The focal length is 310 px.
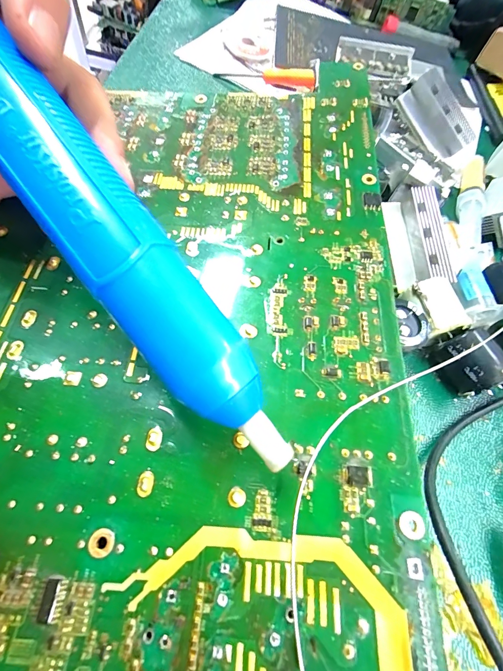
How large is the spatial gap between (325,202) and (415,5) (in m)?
0.470

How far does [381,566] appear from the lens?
0.310 ft

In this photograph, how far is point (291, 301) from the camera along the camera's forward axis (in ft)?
0.435

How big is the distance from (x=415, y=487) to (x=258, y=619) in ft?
0.204

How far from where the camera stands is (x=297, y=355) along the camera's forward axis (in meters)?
0.122

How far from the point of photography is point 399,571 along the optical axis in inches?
3.70

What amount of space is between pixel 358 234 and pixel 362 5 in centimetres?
49.4

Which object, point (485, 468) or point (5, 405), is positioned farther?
point (485, 468)

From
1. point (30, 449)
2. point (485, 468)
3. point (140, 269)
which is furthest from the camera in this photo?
point (485, 468)

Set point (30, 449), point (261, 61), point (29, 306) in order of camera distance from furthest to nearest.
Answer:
point (261, 61) > point (29, 306) > point (30, 449)

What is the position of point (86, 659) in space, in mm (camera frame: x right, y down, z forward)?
(-44, 86, 83)

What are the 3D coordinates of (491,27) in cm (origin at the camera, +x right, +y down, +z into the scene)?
(29.2, -37.5, 38.3)

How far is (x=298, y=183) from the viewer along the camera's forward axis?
16.1cm

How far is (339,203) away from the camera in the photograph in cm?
15.7

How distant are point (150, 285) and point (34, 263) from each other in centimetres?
9.3

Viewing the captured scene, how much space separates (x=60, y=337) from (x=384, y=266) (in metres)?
0.139

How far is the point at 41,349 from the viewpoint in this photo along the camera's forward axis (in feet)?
0.397

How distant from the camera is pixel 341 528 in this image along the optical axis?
0.098m

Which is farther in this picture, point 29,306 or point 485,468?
point 485,468

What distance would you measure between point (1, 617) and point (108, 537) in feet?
0.103

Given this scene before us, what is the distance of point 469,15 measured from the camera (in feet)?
1.326

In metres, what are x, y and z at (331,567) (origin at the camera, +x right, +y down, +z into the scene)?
(0.024, 0.069, 0.094)

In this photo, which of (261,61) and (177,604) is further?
(261,61)
